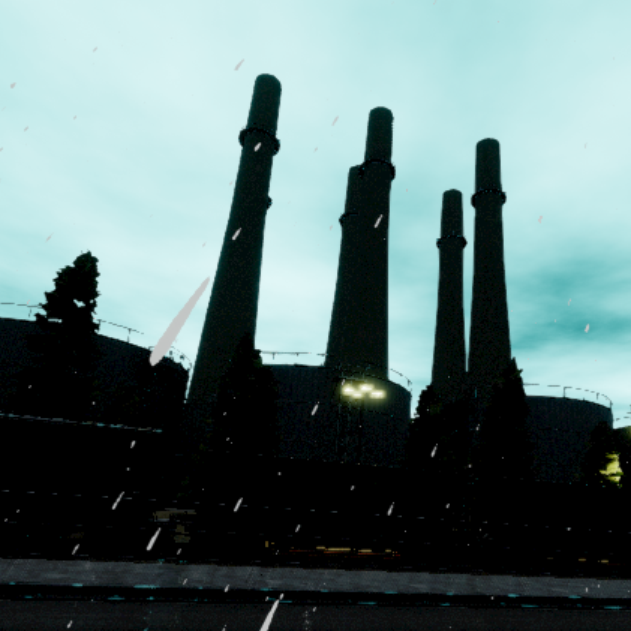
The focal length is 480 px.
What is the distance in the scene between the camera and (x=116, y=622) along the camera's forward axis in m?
9.51

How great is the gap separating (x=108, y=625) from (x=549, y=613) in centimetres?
1132

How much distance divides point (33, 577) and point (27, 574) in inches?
23.8

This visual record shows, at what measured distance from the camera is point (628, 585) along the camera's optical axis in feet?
56.5

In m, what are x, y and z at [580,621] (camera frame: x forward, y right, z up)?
(11.22, 7.17, -8.31)

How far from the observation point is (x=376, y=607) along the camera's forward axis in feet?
39.3

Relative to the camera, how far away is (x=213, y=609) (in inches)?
435

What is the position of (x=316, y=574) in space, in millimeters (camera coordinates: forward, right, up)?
(15906, 128, -9218)

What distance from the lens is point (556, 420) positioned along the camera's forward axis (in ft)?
133

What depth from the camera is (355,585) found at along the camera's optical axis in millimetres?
13952

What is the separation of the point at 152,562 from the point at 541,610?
45.5ft

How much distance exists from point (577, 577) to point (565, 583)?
14.8 feet

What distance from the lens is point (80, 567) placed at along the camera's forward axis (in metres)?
15.1

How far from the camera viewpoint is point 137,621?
381 inches

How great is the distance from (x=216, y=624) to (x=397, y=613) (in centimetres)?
465

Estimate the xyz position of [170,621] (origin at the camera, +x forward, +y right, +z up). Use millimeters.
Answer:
(9768, -2981, -6493)

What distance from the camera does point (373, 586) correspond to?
45.3ft
